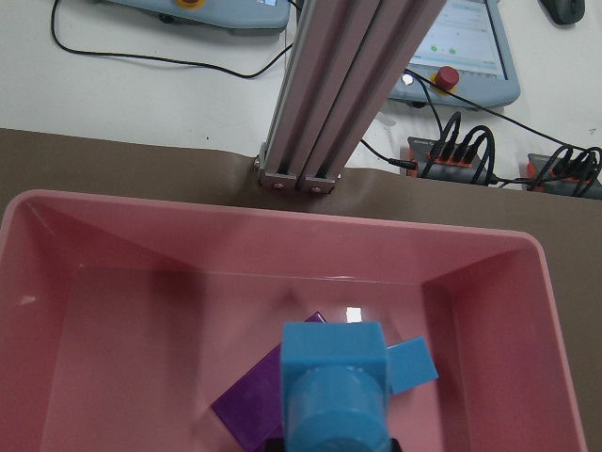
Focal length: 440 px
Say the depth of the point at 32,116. 47.0 centimeters
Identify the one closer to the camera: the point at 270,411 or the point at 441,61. the point at 270,411
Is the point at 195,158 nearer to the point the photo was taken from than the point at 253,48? yes
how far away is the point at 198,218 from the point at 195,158 12.9 centimeters
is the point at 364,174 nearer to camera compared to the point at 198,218 no
